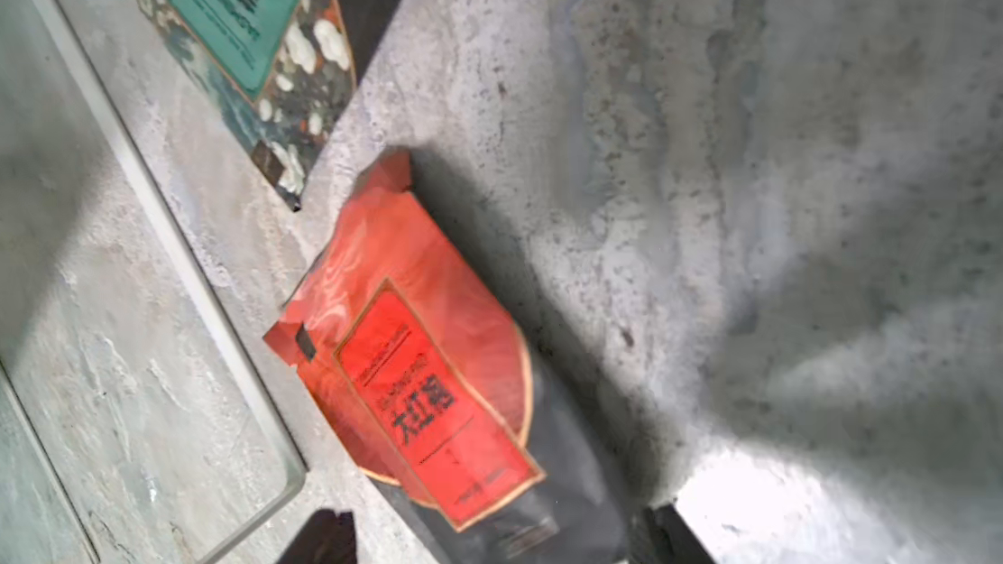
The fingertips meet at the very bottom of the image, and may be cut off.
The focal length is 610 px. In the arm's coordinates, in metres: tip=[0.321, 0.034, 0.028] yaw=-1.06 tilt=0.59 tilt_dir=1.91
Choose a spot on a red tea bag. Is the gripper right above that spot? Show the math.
Red tea bag: pixel (414, 372)
Going straight down, the gripper lands at: (551, 449)
Error right in the image ≈ -0.031 m
Error up in the image ≈ 0.004 m
Image right, in the arm's axes = (cos(yaw), sin(yaw)) = (cos(-1.06), sin(-1.06)) = (0.489, -0.872)
Image up, in the arm's axes = (-sin(yaw), cos(yaw)) = (0.872, 0.489)
Move = error right × image right + error up × image up = -0.031 × (0.489, -0.872) + 0.004 × (0.872, 0.489) = (-0.012, 0.029) m
New position = tip + move = (0.321, 0.034) + (-0.012, 0.029) = (0.309, 0.063) m
Length of the move = √((-0.012)² + 0.029²) = 0.031 m
Lined up (within 0.02 m)? 0.031 ≥ 0.02, so no
